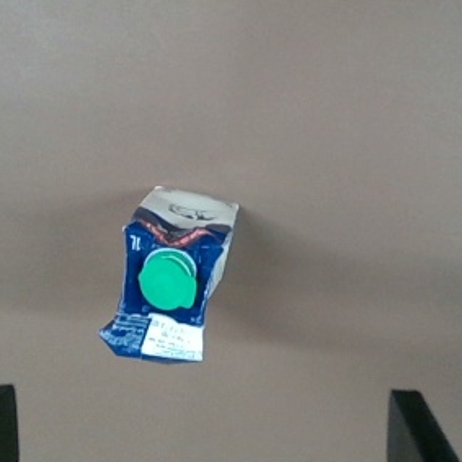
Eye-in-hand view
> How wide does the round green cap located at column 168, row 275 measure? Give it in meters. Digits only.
0.031
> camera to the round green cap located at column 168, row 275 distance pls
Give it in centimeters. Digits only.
34.6
